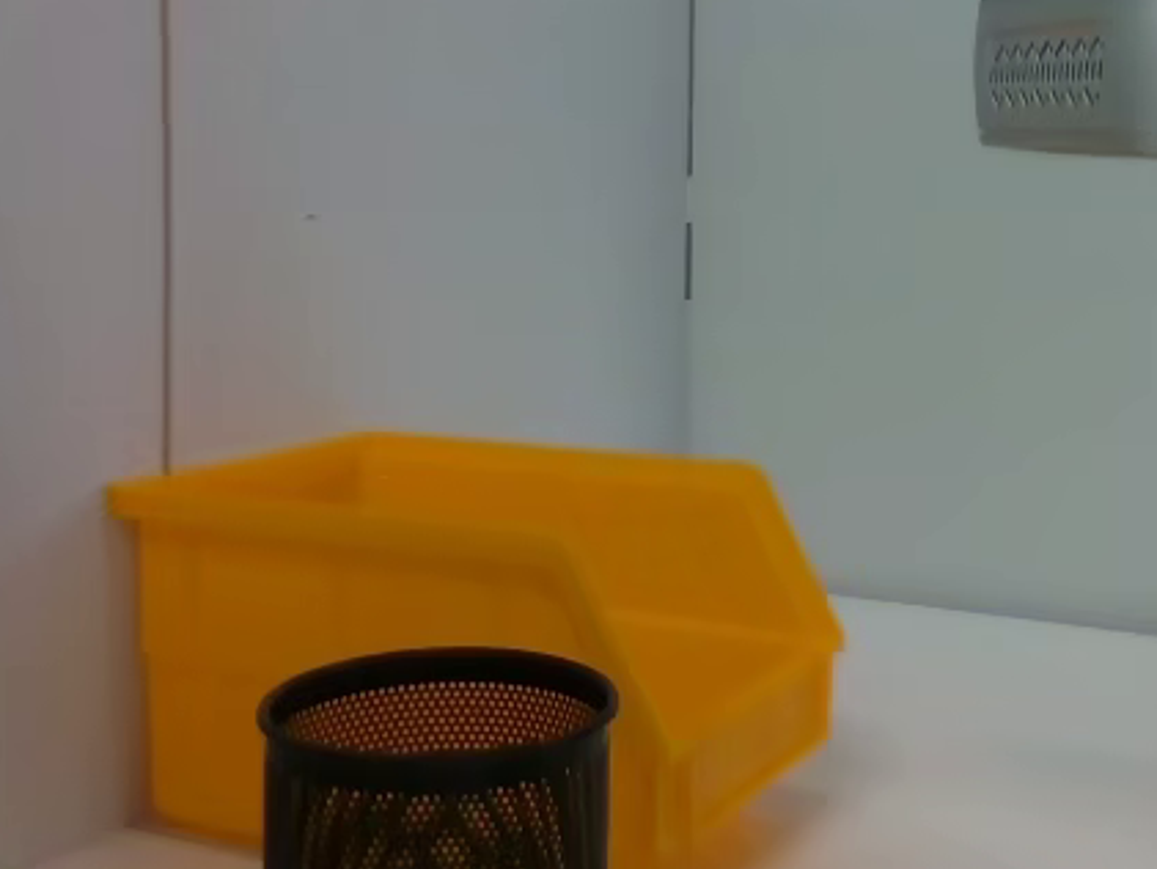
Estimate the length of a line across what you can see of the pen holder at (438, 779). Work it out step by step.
True size: about 7.5 cm
Edge pixels: (265, 782), (608, 782)
Size in the image = 608 - 265 = 343 px
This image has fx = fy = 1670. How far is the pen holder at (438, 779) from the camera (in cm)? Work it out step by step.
Depth = focal length * true size / size in the image = 1670 * 7.5 / 343 = 36.5 cm
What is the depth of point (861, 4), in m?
0.90
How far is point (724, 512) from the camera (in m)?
0.61
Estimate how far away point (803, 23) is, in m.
0.91
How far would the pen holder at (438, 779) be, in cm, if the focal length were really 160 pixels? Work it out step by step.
Depth = focal length * true size / size in the image = 160 * 7.5 / 343 = 3.5 cm
